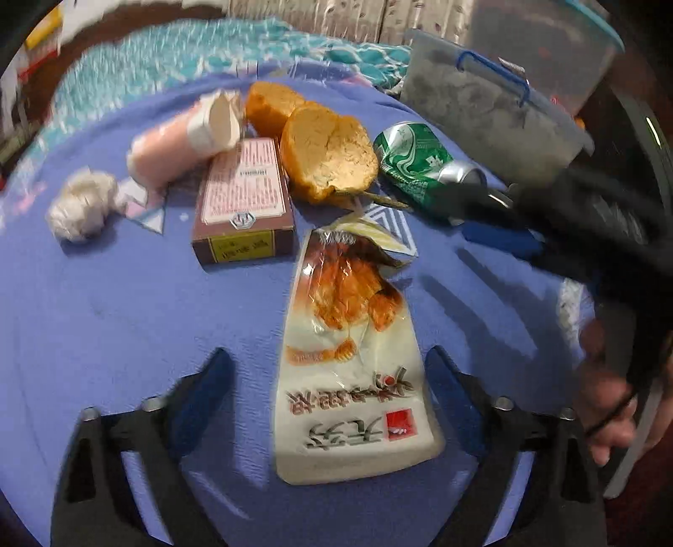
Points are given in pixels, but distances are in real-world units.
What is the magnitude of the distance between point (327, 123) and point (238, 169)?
0.078m

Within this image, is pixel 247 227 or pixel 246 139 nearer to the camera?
pixel 247 227

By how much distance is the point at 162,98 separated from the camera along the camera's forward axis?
273mm

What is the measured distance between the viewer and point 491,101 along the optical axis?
332 mm

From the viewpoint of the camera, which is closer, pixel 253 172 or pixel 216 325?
pixel 216 325

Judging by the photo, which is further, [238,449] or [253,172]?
[253,172]

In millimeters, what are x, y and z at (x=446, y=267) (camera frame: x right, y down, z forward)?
(86, -11, 177)

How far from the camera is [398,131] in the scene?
0.199 metres

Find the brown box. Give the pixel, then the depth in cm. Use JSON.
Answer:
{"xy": [246, 198], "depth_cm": 14.7}

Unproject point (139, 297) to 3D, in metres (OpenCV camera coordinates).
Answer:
(-0.115, 0.009, 0.124)

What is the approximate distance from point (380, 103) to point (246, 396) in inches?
17.05

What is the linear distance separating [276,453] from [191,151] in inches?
7.36

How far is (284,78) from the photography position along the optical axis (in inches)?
14.07

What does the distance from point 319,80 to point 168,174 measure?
1.272 feet

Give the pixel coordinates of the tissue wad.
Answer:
(82,204)

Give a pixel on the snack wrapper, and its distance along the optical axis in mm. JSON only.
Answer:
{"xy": [349, 358], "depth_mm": 117}

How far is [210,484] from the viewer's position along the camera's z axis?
82mm

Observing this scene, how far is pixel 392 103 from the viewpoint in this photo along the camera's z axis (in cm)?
34.1

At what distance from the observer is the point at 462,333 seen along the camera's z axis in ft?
0.488

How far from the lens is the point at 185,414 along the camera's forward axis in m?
0.069
